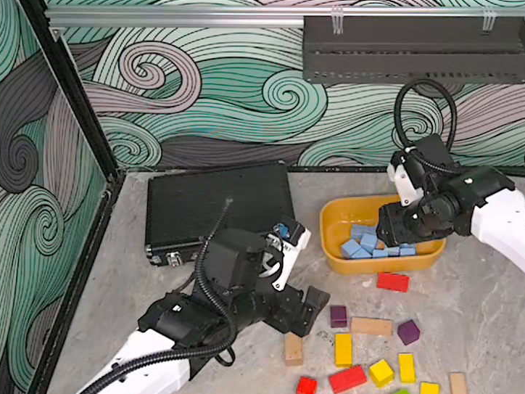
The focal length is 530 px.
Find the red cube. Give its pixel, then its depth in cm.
(305, 387), 89.1 cm
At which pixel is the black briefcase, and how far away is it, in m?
(237, 199), 1.109 m
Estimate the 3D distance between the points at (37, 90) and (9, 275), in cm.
34.7
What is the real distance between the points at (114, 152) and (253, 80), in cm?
40.3
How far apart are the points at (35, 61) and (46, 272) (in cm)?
39.9
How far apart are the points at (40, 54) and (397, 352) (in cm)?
87.1
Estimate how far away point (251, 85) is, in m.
1.113
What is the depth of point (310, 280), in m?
1.047
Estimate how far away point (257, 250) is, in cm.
61.0
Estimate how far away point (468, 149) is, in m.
1.239
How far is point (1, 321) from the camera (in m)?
0.885
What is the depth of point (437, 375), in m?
0.917
